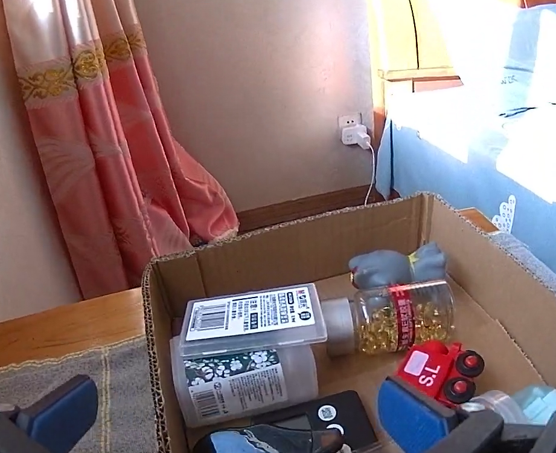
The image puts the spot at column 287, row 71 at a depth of 1.4 m.
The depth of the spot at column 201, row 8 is 1.2 m.
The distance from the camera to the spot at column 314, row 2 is 1.3 m.
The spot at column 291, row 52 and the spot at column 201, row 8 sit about 0.3 m from each other.
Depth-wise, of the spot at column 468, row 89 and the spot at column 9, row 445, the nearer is the spot at column 9, row 445.
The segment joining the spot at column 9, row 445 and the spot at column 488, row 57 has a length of 1.4 m.
